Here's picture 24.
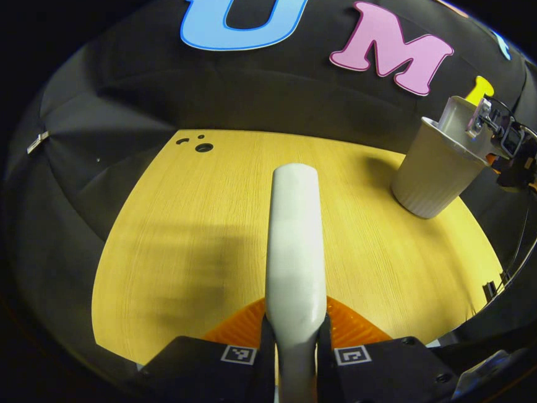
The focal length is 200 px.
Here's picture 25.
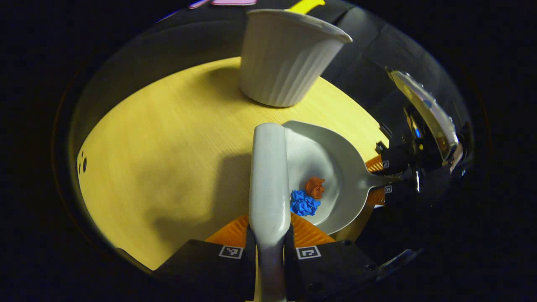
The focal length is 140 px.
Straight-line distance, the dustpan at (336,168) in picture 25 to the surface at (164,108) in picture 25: 38.4 cm.
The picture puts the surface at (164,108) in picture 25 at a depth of 22.3 cm.
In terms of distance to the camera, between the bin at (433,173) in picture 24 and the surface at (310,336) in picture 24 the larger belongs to the bin at (433,173) in picture 24.
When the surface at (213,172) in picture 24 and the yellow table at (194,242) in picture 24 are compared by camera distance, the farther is the surface at (213,172) in picture 24.
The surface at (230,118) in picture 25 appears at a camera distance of 24.9 cm.
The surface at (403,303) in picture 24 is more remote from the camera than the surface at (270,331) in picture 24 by 15.4 cm.
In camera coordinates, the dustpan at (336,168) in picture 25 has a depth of 21.3 cm.
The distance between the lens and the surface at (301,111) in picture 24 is 53.2 cm.
